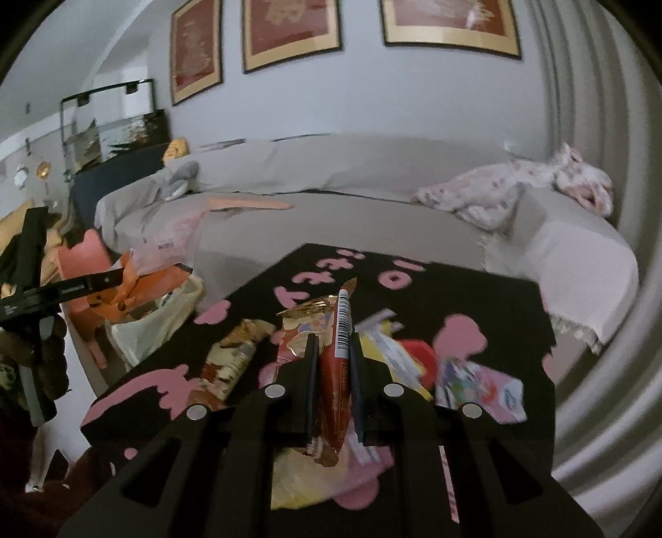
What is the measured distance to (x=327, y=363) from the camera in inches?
4.13

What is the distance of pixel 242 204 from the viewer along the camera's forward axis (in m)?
1.057

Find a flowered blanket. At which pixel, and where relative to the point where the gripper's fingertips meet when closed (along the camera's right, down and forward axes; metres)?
(509, 190), offset (0.527, -0.295, 0.464)

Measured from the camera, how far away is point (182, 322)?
0.409 metres

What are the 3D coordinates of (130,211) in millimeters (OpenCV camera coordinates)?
(-1432, -477, 1365)

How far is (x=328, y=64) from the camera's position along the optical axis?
3.376ft

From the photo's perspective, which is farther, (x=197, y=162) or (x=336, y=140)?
(x=197, y=162)

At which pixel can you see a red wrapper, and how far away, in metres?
(337,364), 0.103 metres

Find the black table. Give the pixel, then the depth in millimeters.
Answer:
(476, 298), 366 millimeters

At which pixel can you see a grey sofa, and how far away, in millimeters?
(331,207), 936 millimeters

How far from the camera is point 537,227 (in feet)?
1.266

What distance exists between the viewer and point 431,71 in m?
0.856

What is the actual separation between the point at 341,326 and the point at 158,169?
7.807 ft

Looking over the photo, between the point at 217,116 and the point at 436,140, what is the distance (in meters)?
1.535

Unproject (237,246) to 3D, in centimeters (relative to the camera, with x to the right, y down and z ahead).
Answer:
(-29.9, -10.1, 77.3)

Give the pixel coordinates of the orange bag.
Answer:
[141, 286]

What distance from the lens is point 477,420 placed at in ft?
0.197

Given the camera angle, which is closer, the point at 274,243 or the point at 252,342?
the point at 252,342

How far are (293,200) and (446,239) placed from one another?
66.4 centimetres

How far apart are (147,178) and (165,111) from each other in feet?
2.669

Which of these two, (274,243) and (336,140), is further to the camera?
(336,140)

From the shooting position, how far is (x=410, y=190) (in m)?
0.983

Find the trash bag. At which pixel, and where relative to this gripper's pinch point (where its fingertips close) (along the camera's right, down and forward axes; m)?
(166, 319), offset (-0.298, 0.037, 0.257)
